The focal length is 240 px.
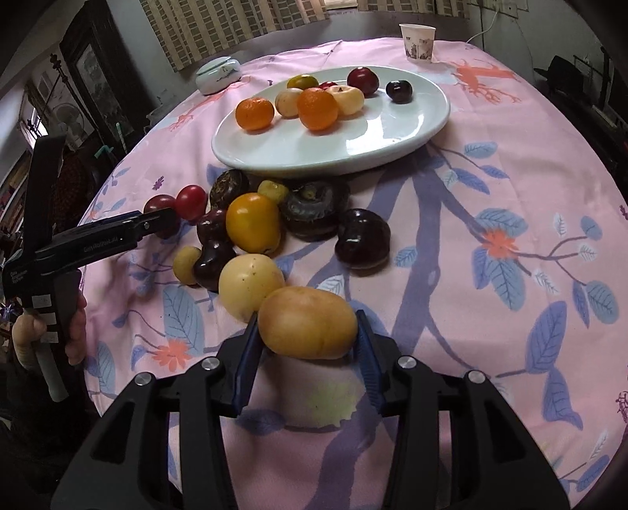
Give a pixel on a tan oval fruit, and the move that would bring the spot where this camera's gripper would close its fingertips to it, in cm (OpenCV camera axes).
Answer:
(308, 322), offset (-0.2, -1.0, -3.5)

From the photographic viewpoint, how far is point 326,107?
19.6 cm

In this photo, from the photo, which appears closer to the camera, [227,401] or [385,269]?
[227,401]

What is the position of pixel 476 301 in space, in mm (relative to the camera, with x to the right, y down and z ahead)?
(91, 25, 109)

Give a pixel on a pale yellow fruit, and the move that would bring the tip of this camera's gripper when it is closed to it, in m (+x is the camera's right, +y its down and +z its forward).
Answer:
(249, 283), offset (-0.032, -0.023, -0.010)

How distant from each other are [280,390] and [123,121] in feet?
6.246

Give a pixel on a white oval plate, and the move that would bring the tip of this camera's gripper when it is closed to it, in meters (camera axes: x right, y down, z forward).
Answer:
[353,145], offset (0.037, -0.136, 0.070)

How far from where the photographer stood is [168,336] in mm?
146

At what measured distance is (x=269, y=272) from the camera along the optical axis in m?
0.125

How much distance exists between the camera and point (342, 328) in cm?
9.8

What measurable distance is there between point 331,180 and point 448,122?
0.533ft

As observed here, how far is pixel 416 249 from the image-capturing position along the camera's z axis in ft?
0.452

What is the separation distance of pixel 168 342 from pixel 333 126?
24.6 centimetres

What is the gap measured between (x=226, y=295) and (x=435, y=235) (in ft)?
0.424

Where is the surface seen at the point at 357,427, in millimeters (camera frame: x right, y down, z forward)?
(22, 81, 92)

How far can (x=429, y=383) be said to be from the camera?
6.3 cm

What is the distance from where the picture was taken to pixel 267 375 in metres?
0.117

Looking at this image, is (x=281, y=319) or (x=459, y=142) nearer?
(x=281, y=319)

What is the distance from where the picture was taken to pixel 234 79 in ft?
1.663

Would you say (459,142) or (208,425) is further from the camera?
(459,142)
